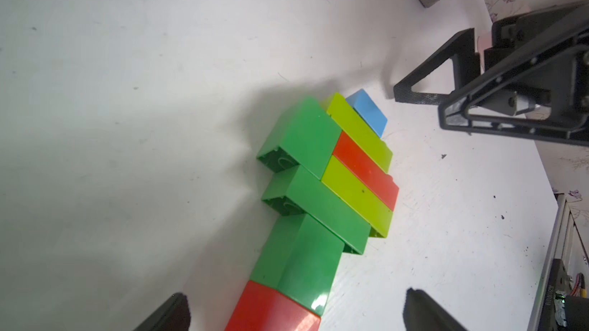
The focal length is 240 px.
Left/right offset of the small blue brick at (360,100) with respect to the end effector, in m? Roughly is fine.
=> From here, 0.04 meters right.
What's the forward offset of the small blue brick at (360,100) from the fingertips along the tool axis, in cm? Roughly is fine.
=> Roughly 11 centimeters ahead of the tips.
